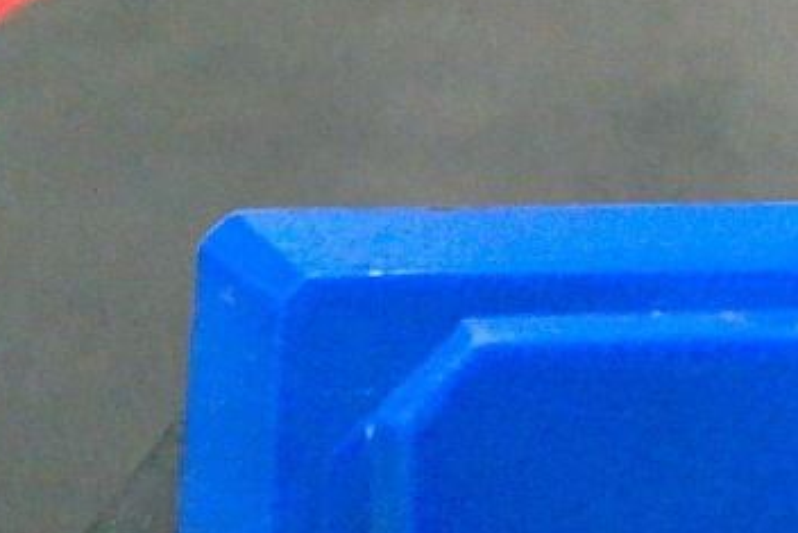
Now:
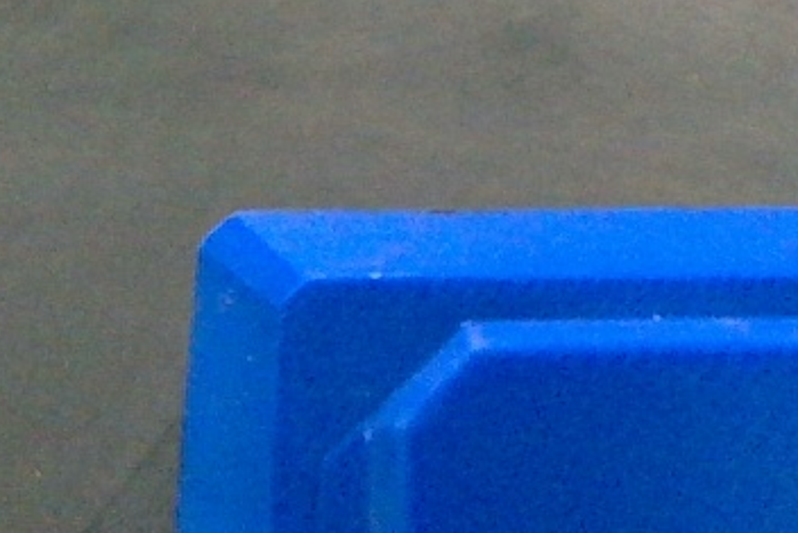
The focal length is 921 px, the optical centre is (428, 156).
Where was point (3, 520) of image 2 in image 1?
out of view
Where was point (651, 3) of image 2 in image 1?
out of view
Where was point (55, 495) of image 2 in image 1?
out of view
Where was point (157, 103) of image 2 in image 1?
[237, 155]
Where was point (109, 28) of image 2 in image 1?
[205, 53]
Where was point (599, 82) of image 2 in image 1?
[752, 176]
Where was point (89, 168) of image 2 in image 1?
[147, 235]
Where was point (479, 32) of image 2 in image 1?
[614, 94]
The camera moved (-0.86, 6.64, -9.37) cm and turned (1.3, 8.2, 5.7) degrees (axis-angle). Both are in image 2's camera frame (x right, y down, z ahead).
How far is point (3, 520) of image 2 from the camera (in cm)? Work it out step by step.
Same point in image 1: out of view, so can't triangulate
Depth by eye: about 35.5 cm
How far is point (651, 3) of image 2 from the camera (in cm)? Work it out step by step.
Same point in image 1: out of view, so can't triangulate
Depth by eye: about 84.9 cm
